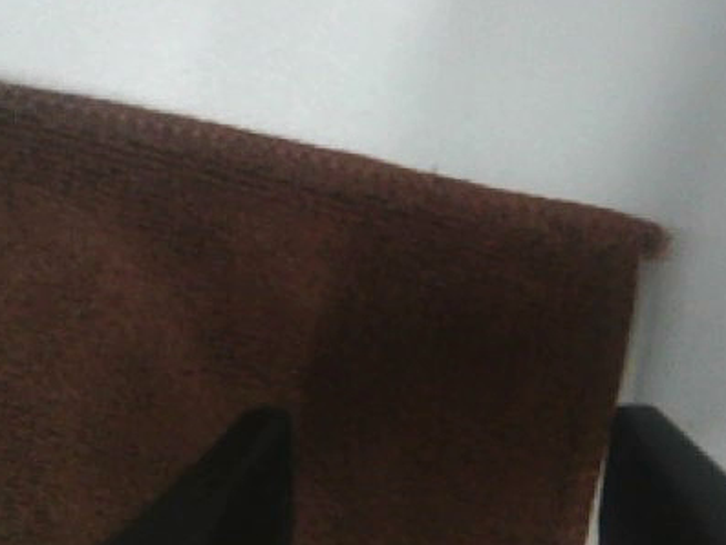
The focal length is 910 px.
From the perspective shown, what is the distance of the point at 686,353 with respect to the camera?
12.8 cm

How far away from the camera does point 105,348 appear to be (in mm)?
137

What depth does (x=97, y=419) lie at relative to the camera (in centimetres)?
13.9

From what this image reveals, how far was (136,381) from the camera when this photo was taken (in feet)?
0.449

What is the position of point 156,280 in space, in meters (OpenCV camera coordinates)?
(-0.029, 0.001, 0.134)

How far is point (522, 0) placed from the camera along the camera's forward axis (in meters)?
0.121

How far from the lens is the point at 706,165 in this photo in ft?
0.402

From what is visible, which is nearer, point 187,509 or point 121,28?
point 187,509

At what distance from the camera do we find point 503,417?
0.435 feet

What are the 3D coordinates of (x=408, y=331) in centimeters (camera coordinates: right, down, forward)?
(0.7, 0.9, 13.1)

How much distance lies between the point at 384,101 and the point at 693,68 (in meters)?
0.042

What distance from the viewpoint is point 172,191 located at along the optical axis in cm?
13.1

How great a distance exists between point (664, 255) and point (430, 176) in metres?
0.035

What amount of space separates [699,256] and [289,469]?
0.063 meters

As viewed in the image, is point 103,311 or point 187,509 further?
point 103,311

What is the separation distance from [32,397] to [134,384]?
0.015 m

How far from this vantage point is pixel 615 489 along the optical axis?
4.42 inches

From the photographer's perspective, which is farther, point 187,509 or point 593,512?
point 593,512

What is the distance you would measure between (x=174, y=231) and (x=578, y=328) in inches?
2.32

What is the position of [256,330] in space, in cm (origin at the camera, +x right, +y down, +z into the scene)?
(-1.5, 0.8, 13.3)
